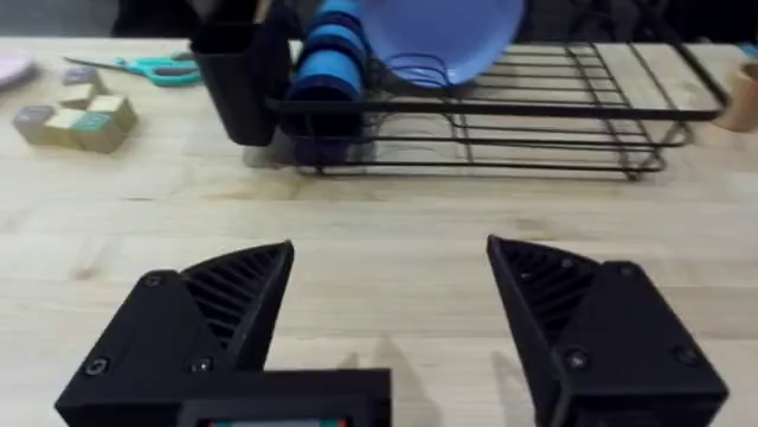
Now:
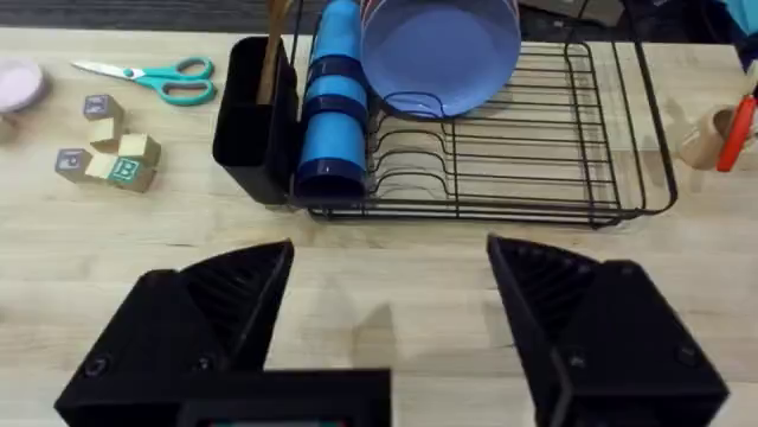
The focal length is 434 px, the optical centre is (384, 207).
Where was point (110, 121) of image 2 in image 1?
[88, 86]
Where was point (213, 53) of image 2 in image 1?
hidden
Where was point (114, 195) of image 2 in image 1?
[76, 156]
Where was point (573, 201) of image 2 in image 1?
[602, 158]
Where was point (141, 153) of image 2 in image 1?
[113, 109]
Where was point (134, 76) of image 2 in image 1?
[125, 64]
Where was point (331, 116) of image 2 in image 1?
[330, 52]
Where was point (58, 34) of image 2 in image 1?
[58, 40]
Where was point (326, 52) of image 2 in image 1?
[327, 10]
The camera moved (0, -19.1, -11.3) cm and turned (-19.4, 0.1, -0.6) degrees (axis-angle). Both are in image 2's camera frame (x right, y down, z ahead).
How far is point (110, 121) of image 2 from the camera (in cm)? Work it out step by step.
Same point in image 1: (88, 86)
Lens distortion: small
Without the rotation = (88, 86) rotated by (19.4, -0.1, 0.6) degrees = (37, -101)
Shift in y = -101 - 121 = -222 px
Pixels from centre = -101 - 207 = -308 px
Depth = (focal length × move down - pixels from centre × move ahead) / shift = (434 × (-19.1) - (-308) × (-11.3)) / (-222) = (-8289.4 - 3480.4) / (-222) = -11769.8 / (-222) = 53.0 cm
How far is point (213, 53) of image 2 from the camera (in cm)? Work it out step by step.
Same point in image 1: hidden, so can't triangulate
Depth ≈ 60.8 cm
